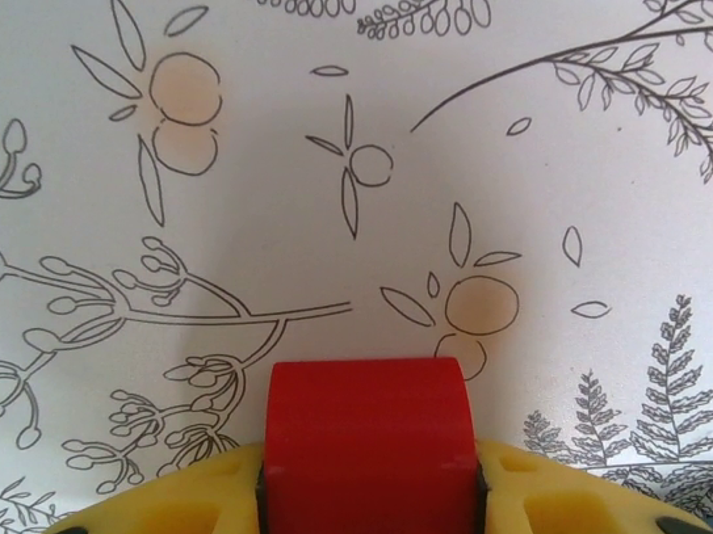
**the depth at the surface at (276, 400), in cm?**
roughly 8.0 centimetres

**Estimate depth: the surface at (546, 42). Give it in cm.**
roughly 7.6 centimetres

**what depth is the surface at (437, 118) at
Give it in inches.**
roughly 3.1 inches

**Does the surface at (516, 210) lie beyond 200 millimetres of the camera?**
nope

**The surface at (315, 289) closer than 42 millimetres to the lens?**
nope

